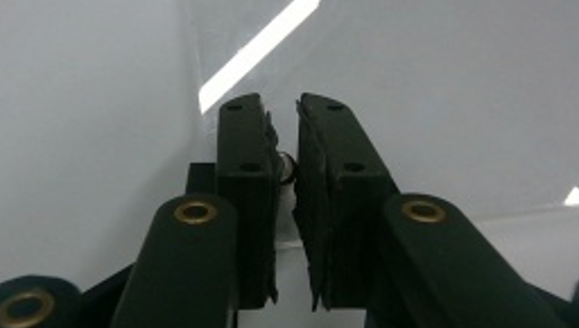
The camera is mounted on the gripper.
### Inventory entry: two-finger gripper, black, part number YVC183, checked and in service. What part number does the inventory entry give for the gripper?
YVC183

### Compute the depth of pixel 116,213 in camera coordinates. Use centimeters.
11.0 centimeters.

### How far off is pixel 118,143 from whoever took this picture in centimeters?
11.7 centimeters.

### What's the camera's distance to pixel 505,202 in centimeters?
12.4 centimeters.

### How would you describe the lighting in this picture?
The scene is rather dim, with a bright streak of light reflected on the pale surface.

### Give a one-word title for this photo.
Gripper

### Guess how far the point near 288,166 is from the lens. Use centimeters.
10.9 centimeters.

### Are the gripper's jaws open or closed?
Slightly open

